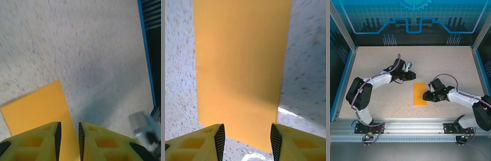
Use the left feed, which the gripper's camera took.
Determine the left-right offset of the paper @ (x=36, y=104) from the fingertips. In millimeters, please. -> 49 millimeters left, more or less.
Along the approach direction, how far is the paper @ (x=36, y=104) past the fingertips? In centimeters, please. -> 8.6 centimeters from the fingertips.
